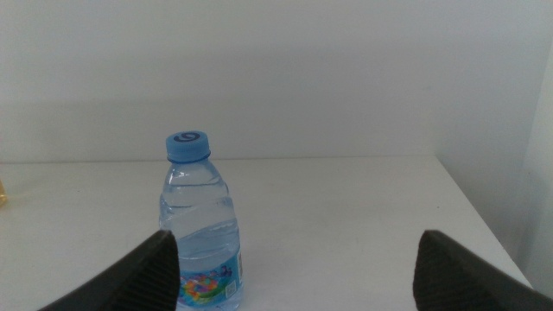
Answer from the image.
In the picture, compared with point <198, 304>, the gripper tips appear higher.
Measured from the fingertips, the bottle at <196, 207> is 20 cm away.
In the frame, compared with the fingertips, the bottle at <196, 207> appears higher.
